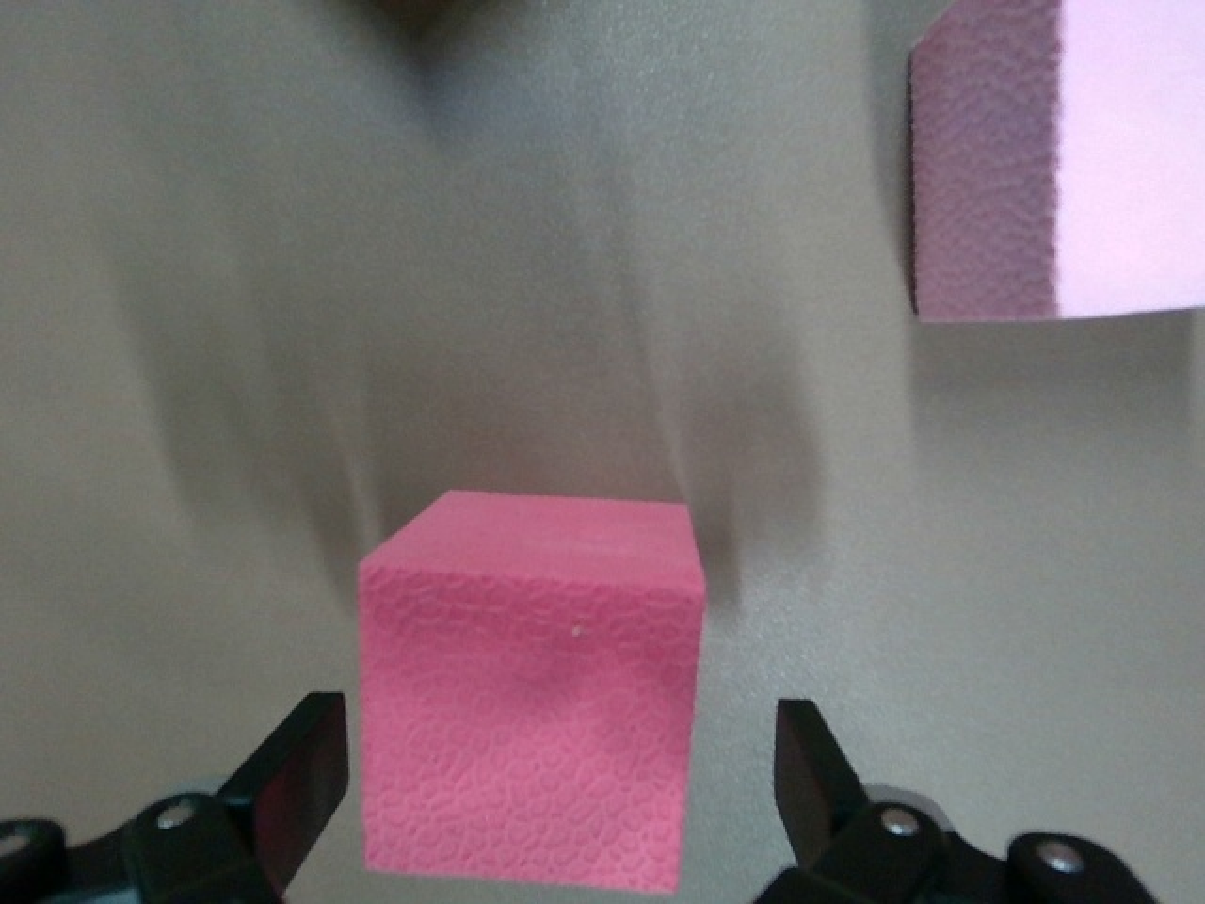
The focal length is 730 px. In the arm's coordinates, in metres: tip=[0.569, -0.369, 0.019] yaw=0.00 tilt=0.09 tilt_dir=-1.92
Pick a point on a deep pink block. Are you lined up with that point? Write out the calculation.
Deep pink block: pixel (533, 690)
Going straight down, the gripper lands at: (562, 736)
Offset right in the picture ≈ 0.000 m
Offset up in the picture ≈ 0.029 m
Picture right, in the arm's axes = (cos(yaw), sin(yaw)) = (cos(0.00), sin(0.00)) = (1.000, 0.000)
Picture up, in the arm's axes = (-sin(yaw), cos(yaw)) = (0.000, 1.000)
Move = offset right · picture right + offset up · picture up = 0.000 · (1.000, 0.000) + 0.029 · (0.000, 1.000) = (0.000, 0.029) m
New position = tip + move = (0.569, -0.369) + (0.000, 0.029) = (0.569, -0.340) m
Length of the move = √(0.000² + 0.029²) = 0.029 m
Lined up (within 0.02 m)? 0.029 ≥ 0.02, so no
